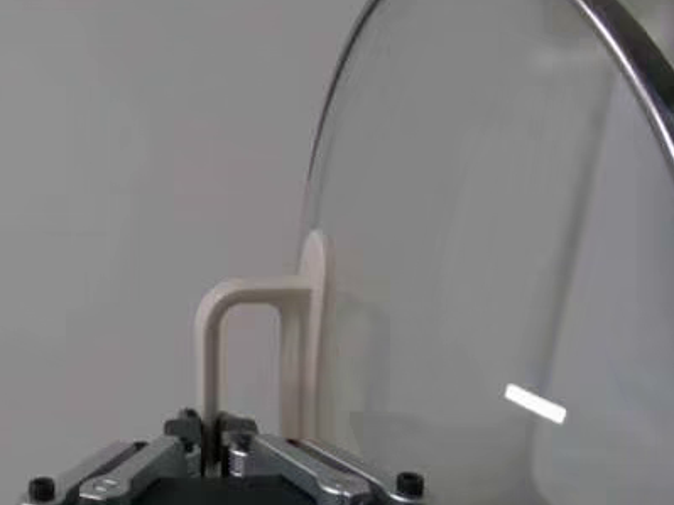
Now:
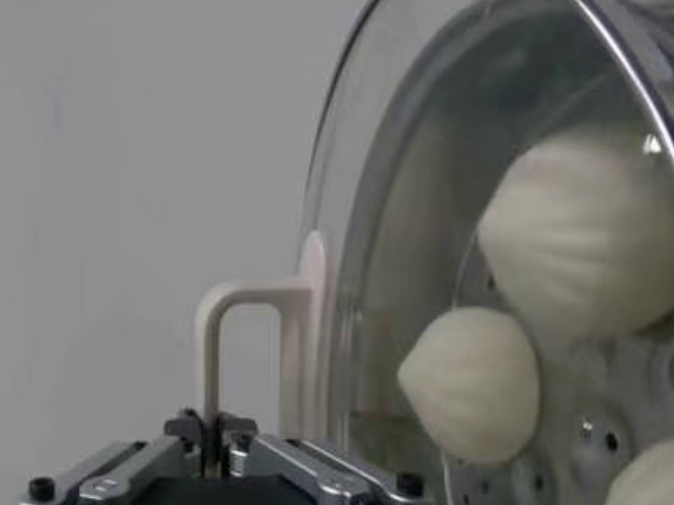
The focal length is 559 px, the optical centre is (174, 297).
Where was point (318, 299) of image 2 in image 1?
moved
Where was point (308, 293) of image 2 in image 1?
moved
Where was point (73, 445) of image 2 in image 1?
[134, 77]
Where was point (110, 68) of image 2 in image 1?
out of view
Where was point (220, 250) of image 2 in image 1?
out of view
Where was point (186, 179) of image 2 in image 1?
out of view
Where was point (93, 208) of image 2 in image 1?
out of view
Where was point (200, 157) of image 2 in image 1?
out of view
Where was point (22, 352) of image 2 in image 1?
out of view
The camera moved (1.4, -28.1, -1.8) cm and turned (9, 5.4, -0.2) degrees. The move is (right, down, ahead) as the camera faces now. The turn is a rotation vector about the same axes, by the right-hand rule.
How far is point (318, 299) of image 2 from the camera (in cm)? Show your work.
Match in image 1: it moved, so can't triangulate
Estimated depth ≈ 23.8 cm
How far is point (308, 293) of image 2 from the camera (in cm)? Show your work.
Match in image 1: it moved, so can't triangulate
Estimated depth ≈ 23.8 cm
